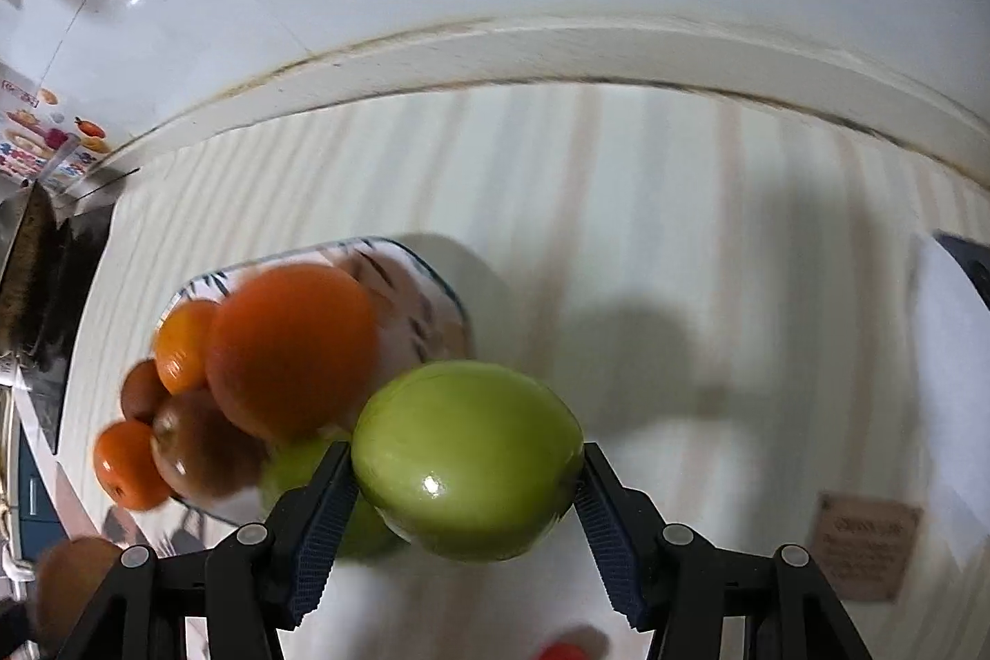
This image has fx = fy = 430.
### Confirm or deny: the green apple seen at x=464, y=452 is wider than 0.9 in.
Yes

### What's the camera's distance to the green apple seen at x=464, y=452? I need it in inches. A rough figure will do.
About 3 in.

